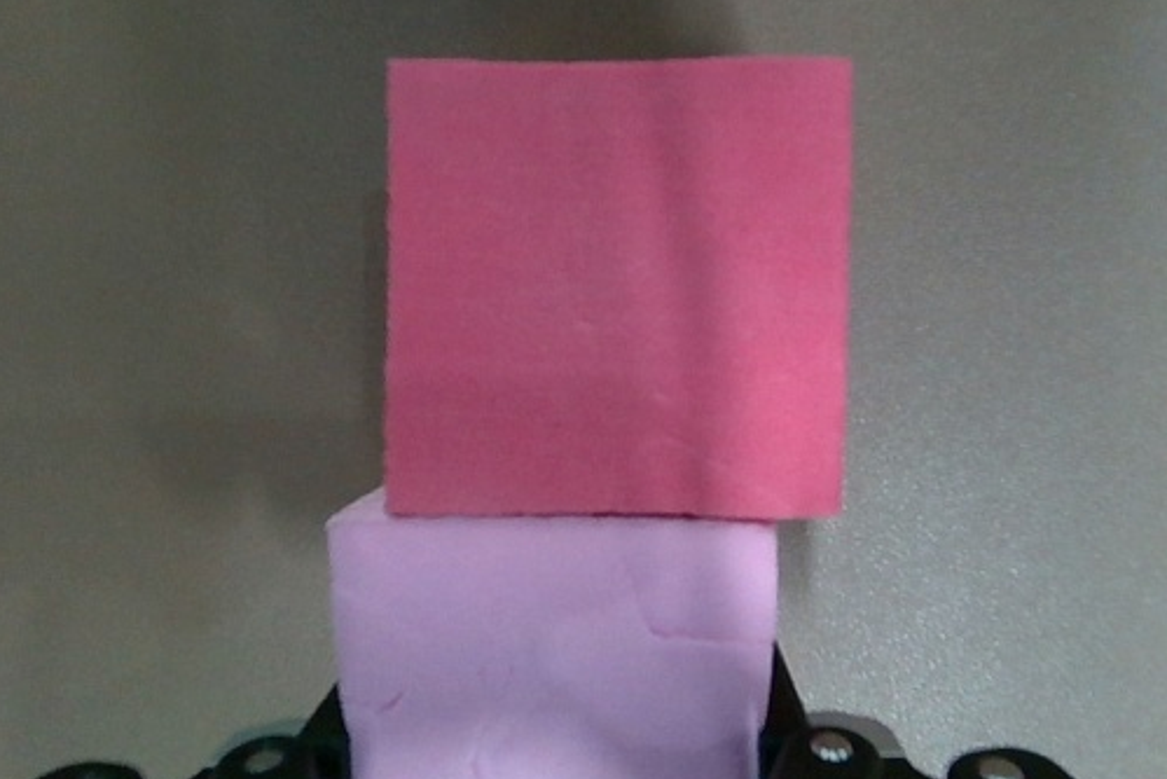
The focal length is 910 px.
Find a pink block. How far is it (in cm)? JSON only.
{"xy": [618, 237], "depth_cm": 11.5}
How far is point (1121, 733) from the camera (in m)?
0.174
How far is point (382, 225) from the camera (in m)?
0.178
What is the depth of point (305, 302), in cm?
17.9
